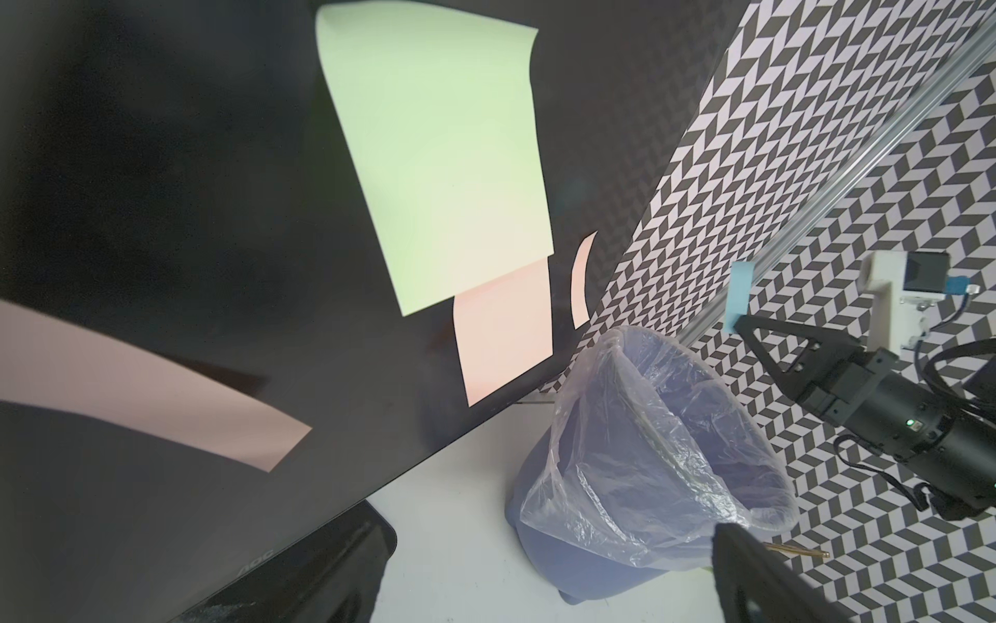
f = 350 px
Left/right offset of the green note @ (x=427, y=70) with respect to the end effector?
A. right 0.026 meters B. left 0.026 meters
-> B.
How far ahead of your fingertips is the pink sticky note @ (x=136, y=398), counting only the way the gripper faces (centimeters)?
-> 1.0 centimeters
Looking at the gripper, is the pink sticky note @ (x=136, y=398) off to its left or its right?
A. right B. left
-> B.
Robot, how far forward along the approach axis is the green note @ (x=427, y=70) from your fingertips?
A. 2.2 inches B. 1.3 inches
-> A.
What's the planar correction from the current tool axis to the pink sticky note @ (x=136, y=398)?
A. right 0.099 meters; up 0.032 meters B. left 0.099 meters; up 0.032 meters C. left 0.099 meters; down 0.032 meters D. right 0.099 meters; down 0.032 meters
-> B.
